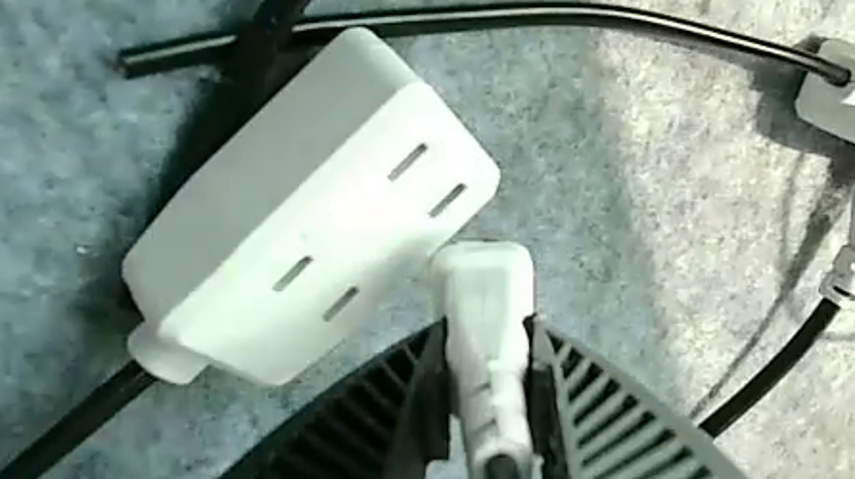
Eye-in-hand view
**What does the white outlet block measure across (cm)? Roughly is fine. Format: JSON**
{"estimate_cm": 3}

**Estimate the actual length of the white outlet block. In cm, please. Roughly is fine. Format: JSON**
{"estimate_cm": 6}

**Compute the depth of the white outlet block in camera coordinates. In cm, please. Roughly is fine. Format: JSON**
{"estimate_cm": 12}

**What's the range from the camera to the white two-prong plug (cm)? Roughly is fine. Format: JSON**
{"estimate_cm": 13}

